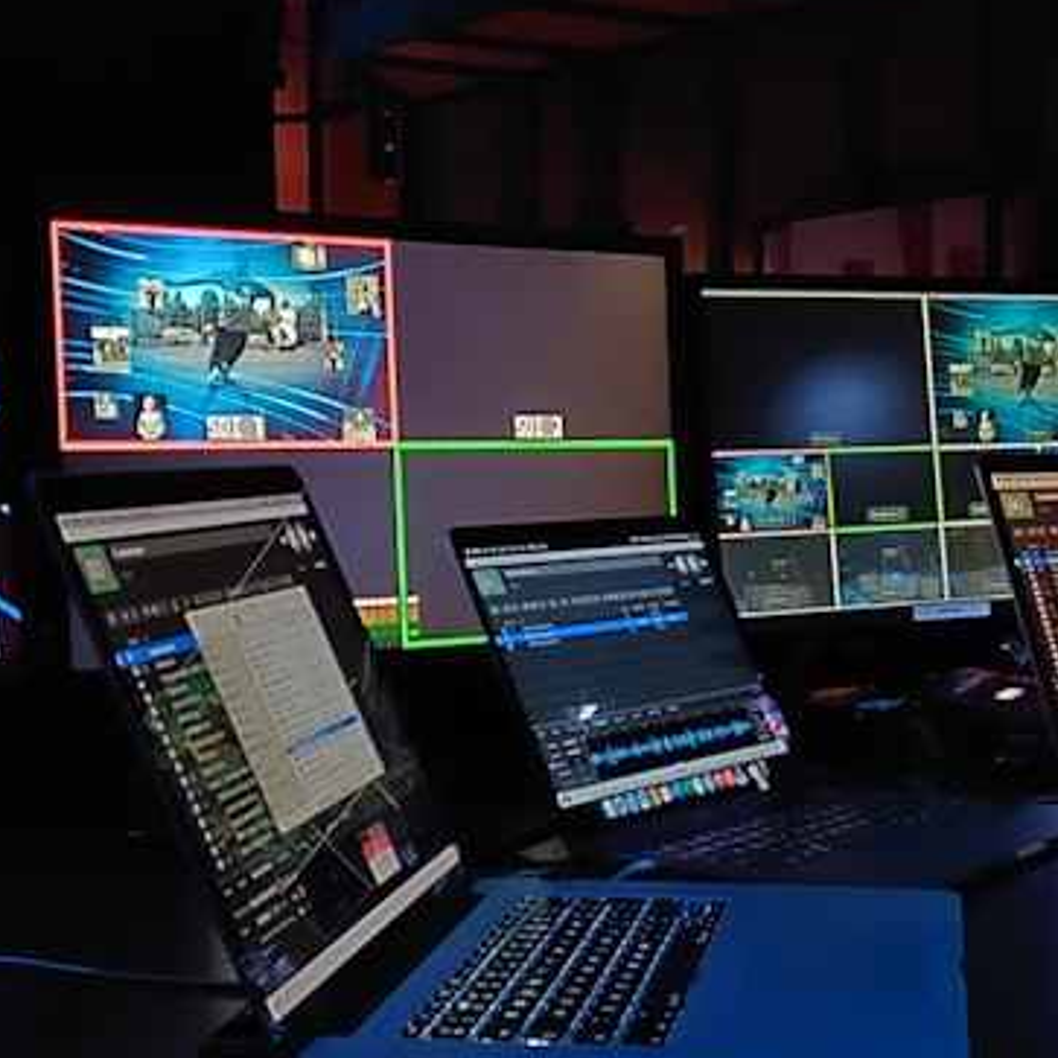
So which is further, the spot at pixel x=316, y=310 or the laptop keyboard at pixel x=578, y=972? the spot at pixel x=316, y=310
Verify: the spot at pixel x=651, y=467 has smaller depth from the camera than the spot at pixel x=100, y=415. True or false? false
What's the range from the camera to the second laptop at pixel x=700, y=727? 1.48 meters
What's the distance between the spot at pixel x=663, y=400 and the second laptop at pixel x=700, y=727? 0.28 meters
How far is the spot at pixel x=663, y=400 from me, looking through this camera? 1.66 meters
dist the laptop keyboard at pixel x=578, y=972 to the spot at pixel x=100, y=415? 0.57 meters
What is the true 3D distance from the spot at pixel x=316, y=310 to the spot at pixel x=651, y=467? 0.28 meters
